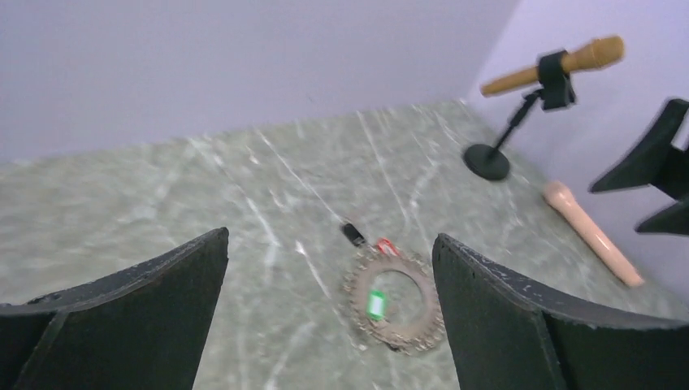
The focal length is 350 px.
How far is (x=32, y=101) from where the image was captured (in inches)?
18.40

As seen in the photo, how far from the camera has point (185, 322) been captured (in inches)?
4.30

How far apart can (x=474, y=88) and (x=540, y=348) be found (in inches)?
38.43

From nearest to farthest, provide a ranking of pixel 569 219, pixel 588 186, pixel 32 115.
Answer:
pixel 32 115
pixel 569 219
pixel 588 186

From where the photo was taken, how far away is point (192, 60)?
53.1 cm

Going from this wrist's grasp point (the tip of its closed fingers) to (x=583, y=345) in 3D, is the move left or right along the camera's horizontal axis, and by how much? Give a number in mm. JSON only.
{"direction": "right", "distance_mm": 45}

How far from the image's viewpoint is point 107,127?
1.778ft

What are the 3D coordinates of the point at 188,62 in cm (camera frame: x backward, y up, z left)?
(-53.0, 20.5, 23.7)

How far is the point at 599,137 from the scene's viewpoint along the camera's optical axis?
717 mm

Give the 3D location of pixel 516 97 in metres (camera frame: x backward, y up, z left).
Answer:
(-0.838, 0.239, -0.415)

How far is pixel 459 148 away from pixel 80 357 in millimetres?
804

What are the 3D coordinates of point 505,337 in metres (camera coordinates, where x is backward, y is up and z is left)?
(-0.082, -0.033, -0.038)

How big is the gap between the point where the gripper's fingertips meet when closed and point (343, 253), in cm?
39.0

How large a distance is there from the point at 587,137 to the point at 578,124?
34 millimetres

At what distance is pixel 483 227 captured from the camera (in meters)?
0.641

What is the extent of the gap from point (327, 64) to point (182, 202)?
1.180ft

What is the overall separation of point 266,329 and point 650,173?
0.479 m

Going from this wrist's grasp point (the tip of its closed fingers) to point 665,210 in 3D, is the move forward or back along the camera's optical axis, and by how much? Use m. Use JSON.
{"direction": "forward", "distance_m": 0.183}

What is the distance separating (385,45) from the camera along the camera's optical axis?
2.273 feet

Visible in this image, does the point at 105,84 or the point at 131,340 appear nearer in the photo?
the point at 131,340

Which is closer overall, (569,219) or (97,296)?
(97,296)

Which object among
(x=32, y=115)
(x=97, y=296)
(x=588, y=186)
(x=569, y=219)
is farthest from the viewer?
(x=588, y=186)

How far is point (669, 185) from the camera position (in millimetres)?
382

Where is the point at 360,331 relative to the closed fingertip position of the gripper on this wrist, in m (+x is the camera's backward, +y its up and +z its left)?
(-0.310, -0.158, -0.028)

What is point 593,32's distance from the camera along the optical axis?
2.240 ft

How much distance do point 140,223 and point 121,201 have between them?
51 mm

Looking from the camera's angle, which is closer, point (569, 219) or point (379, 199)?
point (379, 199)
